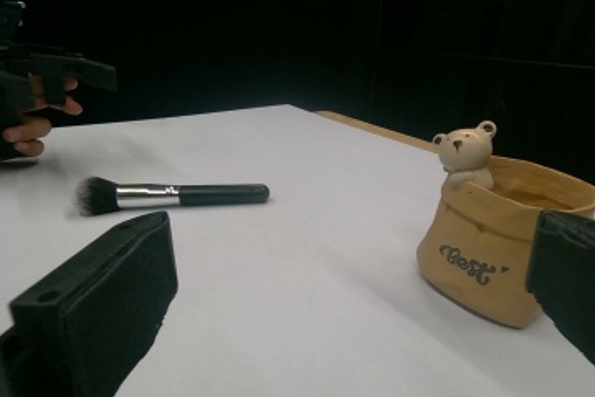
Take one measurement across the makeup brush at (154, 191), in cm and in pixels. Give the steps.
Real span ≈ 15.4 cm
Edges: (76, 197), (261, 183)
Span in pixels = √((261 - 76)² + (197 - 183)²) = 186 px
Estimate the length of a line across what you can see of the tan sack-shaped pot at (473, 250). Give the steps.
Real span ≈ 9.8 cm
Edges: (464, 306), (535, 164)
Span in pixels = √((535 - 464)² + (306 - 164)²) = 159 px
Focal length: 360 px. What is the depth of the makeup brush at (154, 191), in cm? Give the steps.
Depth = focal length × real span / span in pixels = 360 × 15.4 / 186 = 29.8 cm
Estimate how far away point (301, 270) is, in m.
0.244
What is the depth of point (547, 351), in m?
0.189
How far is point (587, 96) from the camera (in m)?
1.520
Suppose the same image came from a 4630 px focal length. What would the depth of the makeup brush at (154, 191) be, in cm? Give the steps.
Depth = focal length × real span / span in pixels = 4630 × 15.4 / 186 = 383.3 cm
